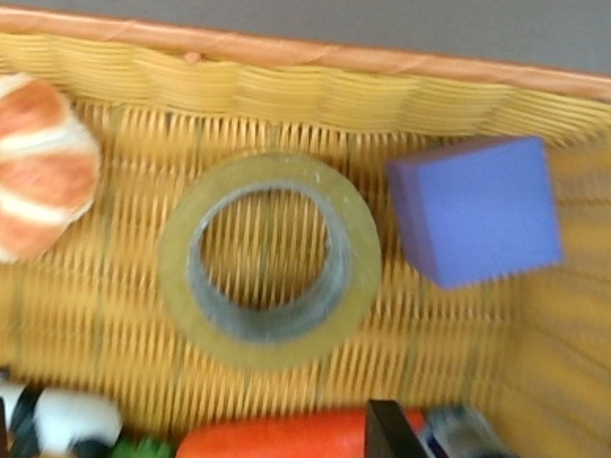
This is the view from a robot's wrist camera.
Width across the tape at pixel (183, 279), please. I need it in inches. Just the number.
4.4
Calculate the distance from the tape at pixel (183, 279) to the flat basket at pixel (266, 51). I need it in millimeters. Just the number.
120
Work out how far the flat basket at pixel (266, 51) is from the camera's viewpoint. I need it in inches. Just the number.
11.1
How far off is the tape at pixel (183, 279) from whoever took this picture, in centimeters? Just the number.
31.2
